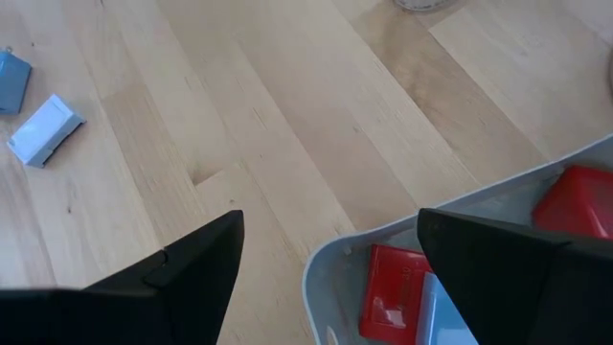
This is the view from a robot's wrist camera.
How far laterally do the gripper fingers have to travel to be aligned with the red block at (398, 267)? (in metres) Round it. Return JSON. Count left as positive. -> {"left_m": -0.05}
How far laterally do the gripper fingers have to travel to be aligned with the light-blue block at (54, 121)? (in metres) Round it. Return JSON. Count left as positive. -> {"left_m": 0.24}
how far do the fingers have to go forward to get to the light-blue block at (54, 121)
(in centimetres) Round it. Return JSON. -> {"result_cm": 18}
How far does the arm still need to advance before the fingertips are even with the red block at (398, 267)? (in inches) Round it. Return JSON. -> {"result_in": 2}
